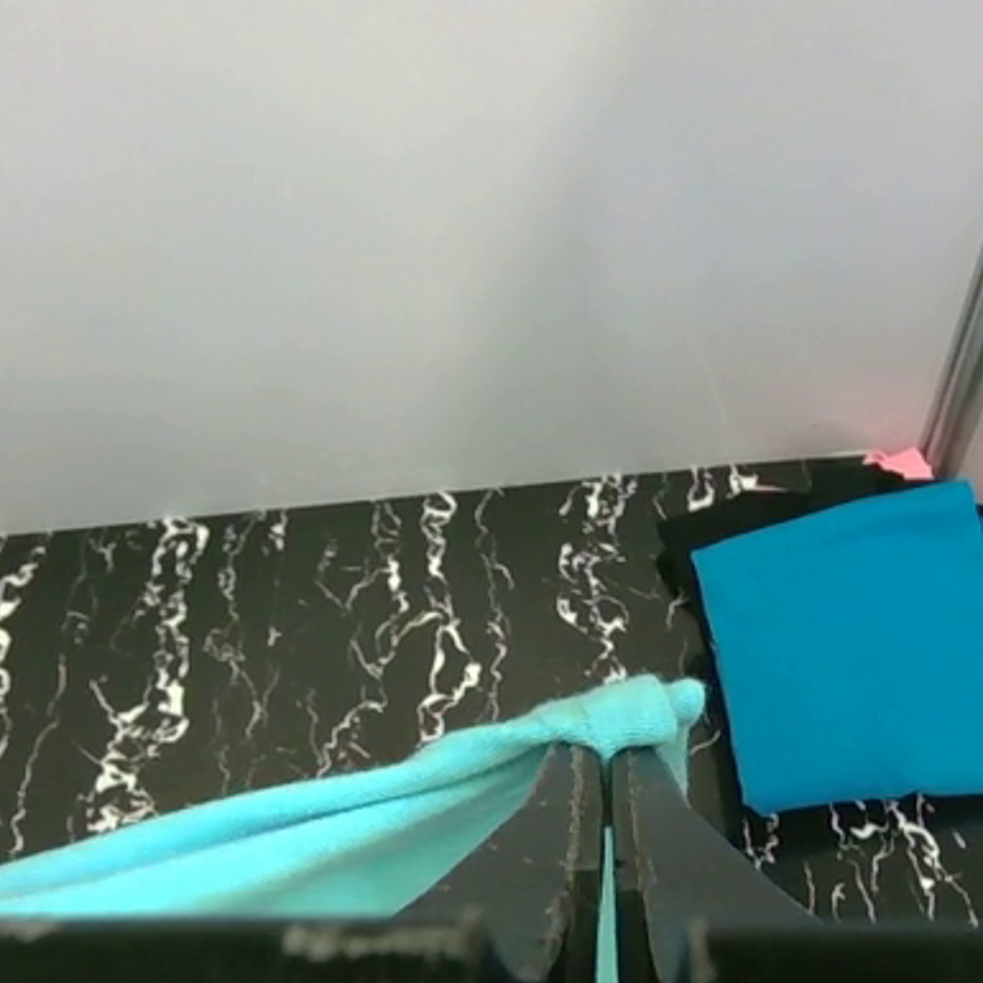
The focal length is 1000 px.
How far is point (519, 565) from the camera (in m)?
0.799
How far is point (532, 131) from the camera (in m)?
0.596
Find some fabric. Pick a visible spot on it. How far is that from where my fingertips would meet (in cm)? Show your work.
Where the fingertips would meet: pixel (606, 746), depth ≈ 14.9 cm
Fabric: pixel (866, 619), depth ≈ 66.4 cm
Forward = object depth − fingertip depth = 66.4 − 14.9 = 51.5 cm
Right of the fingertips ≈ 16.7 cm
Down from the fingertips ≈ -1.7 cm
Straight-line distance = √(forward² + right² + down²) = √(51.5² + 16.7² + (-1.7)²) = 54.2 cm
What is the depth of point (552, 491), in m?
0.845
